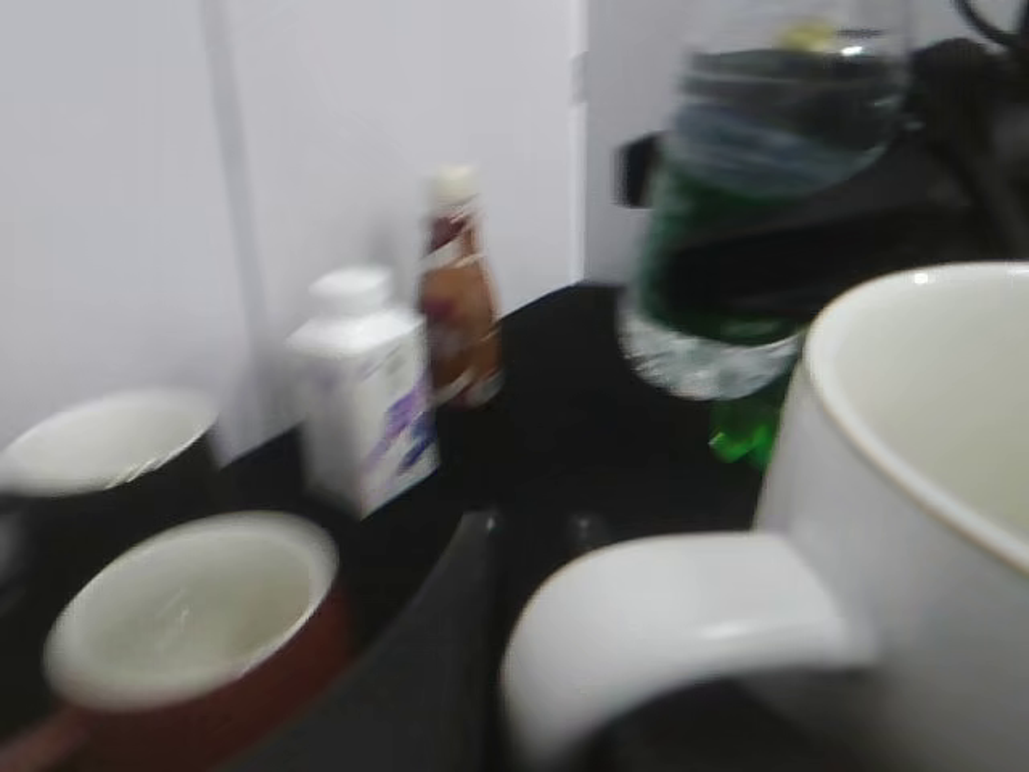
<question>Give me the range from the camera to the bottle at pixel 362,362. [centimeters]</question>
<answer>40.4 cm.</answer>
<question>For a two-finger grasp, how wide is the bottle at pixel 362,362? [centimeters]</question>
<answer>7.1 cm.</answer>
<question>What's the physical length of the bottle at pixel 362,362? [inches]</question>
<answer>5.1 in.</answer>
